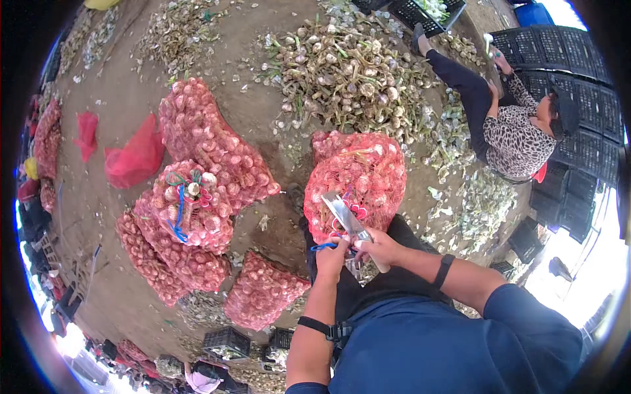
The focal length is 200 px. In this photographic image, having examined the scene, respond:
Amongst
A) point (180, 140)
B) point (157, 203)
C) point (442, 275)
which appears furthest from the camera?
point (180, 140)

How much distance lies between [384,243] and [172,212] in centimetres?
67.8

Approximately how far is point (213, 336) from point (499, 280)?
2.083 m

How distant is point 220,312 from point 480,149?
2.153m

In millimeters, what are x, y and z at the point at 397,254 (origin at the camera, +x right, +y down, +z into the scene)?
(162, 135, 420)

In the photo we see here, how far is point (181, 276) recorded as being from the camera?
80.5 centimetres

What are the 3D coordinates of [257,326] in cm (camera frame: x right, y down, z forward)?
(-48.8, 95.8, 117.8)

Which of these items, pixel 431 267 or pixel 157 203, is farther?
pixel 157 203

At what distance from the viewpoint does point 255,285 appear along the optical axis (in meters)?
1.028

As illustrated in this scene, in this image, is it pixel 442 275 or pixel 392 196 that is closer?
pixel 442 275

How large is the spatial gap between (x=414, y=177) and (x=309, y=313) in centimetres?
108.2

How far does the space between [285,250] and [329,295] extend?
33.49 inches

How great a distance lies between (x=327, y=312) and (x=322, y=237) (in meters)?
0.275

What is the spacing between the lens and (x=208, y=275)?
32.56 inches

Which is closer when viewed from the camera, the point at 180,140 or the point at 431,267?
the point at 431,267

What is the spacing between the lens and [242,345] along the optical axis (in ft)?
4.352

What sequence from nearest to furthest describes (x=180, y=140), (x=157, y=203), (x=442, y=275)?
1. (x=442, y=275)
2. (x=157, y=203)
3. (x=180, y=140)

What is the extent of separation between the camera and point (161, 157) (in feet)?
2.816

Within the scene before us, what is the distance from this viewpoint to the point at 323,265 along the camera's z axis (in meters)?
0.446

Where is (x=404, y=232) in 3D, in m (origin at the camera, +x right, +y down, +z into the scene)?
(0.296, 0.141, 0.704)

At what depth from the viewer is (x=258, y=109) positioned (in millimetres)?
954

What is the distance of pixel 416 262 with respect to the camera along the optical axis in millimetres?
396

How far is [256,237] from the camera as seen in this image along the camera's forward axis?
1162mm
